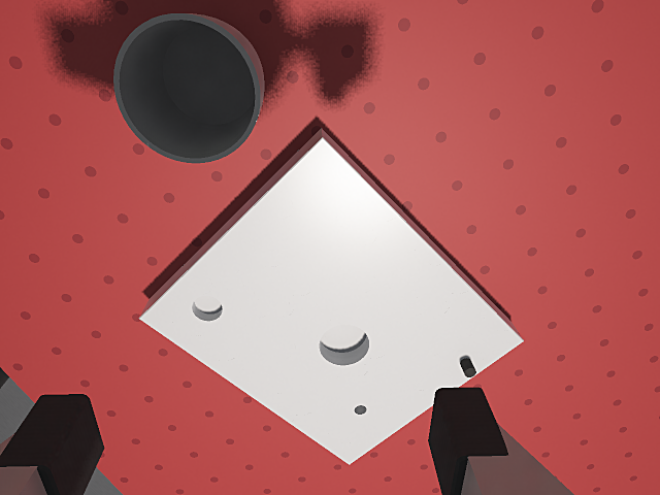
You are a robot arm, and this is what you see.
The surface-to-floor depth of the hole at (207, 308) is 0.3 inches.
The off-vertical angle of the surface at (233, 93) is 90 deg.
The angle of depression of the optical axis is 64 deg.
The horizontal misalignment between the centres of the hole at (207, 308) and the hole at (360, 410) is 4.5 inches.
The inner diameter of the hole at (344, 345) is 1.1 inches.
